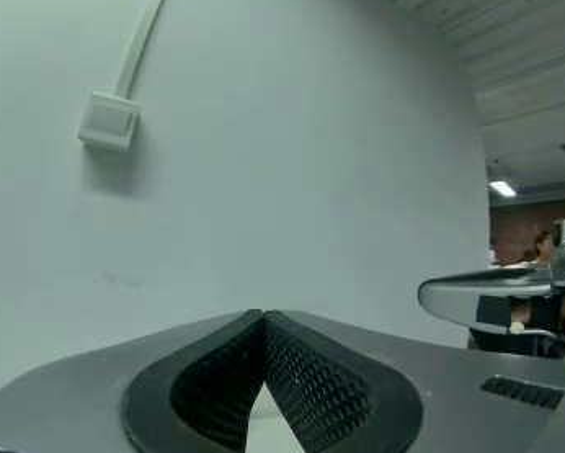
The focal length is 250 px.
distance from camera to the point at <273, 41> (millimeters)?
522 mm
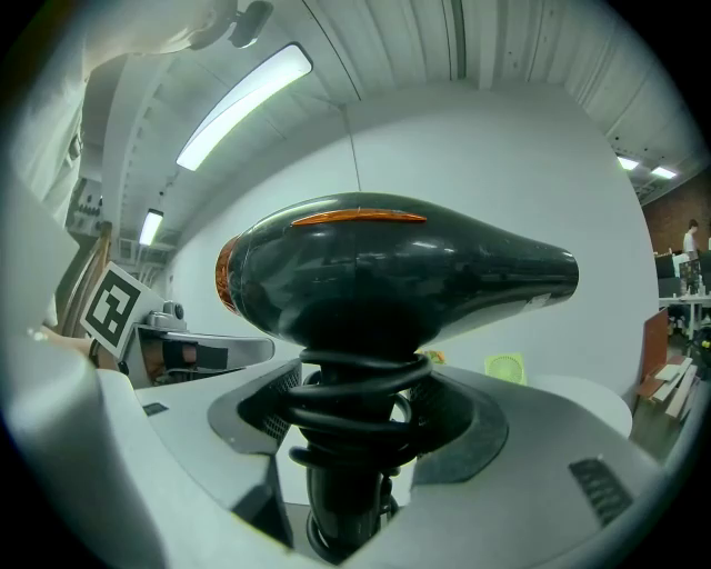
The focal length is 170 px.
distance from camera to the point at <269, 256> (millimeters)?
79 mm
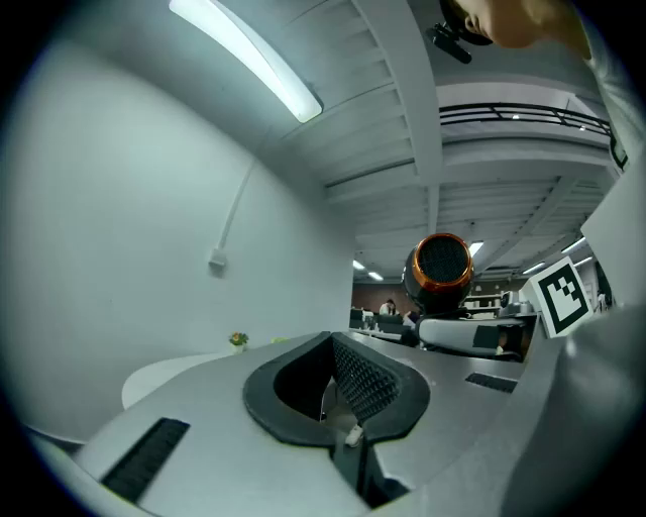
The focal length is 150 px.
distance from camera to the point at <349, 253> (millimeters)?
2402 mm
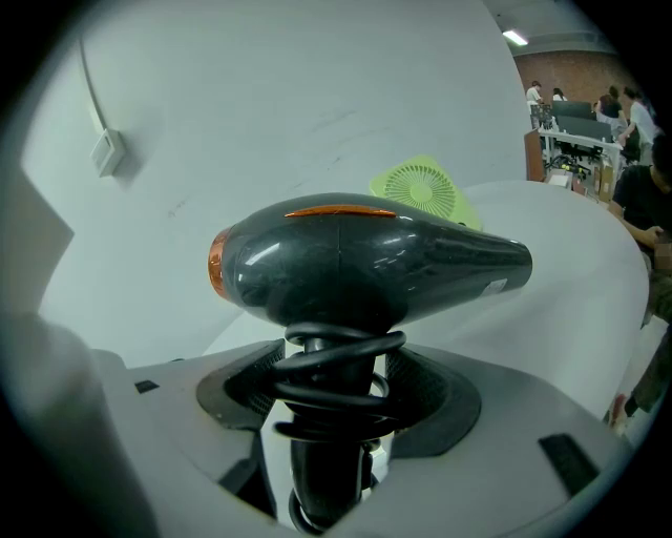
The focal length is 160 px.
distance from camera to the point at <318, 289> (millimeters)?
75 mm
